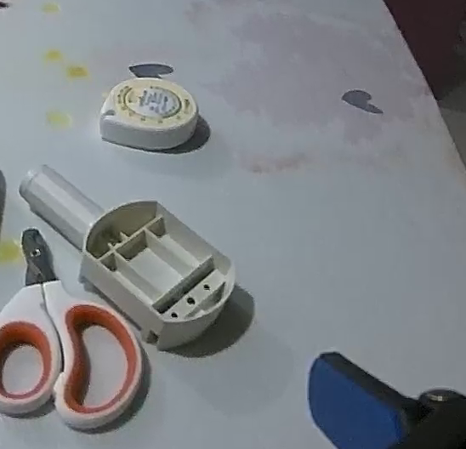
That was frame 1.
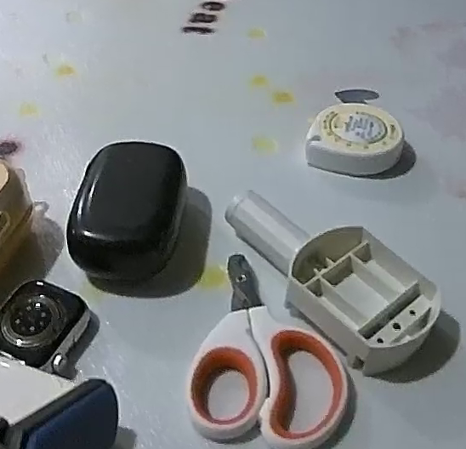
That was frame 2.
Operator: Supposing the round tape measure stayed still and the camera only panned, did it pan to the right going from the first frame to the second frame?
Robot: no
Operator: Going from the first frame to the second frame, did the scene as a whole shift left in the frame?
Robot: no
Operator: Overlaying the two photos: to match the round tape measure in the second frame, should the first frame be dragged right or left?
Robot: right
